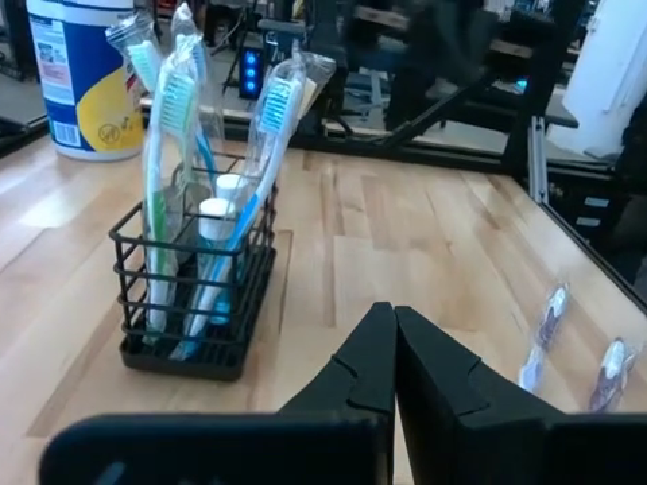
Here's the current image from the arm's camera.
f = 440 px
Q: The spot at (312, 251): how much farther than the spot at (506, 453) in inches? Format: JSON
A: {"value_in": 16.3}
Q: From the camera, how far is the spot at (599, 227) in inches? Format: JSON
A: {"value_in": 31.3}
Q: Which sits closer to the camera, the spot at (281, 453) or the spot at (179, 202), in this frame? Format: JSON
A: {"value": "spot at (281, 453)"}
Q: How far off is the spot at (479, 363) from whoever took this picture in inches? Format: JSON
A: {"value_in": 2.9}
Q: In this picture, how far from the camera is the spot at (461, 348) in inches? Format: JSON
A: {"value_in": 3.1}
